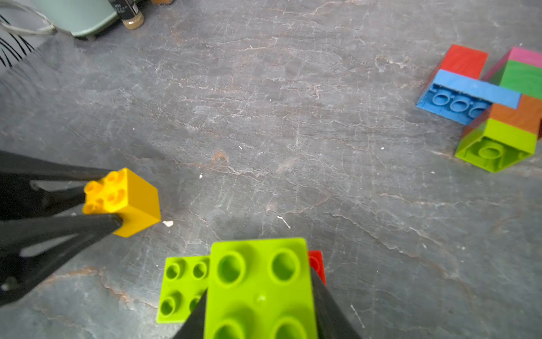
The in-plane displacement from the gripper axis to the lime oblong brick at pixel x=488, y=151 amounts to 0.193 meters right and 0.027 meters up.
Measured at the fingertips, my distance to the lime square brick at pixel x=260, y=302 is 0.034 meters.
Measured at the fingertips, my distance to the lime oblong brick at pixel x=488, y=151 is 0.216 meters.
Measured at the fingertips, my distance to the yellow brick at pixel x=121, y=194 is 0.115 meters.
